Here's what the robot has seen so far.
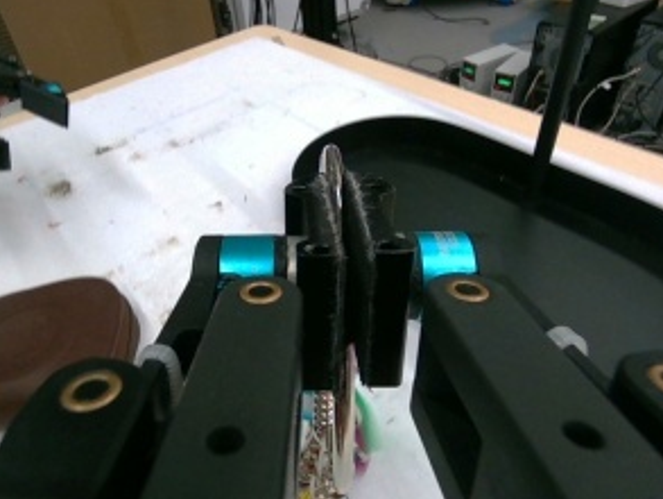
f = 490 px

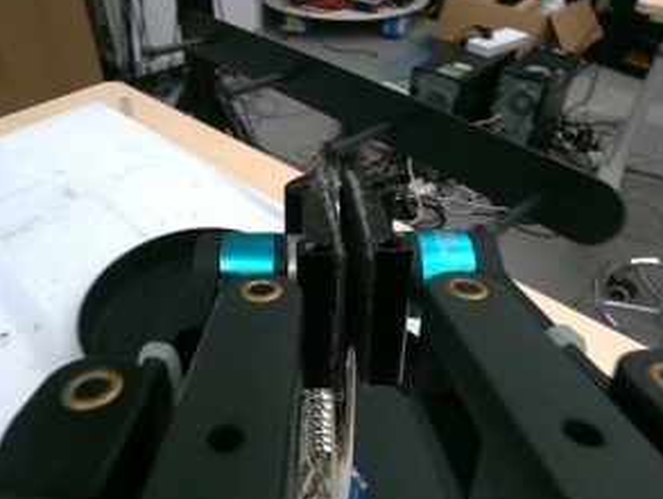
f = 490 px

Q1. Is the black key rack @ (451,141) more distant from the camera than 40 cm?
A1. no

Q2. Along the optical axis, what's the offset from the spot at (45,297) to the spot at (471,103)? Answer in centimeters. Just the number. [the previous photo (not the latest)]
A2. 22.3

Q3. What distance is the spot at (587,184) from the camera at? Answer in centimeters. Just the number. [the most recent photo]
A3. 17.0

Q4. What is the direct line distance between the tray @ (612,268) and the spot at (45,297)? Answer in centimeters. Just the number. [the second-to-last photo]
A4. 34.9

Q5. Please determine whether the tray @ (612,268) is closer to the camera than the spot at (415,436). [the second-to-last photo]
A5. no

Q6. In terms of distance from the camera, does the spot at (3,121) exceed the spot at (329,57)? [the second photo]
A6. no

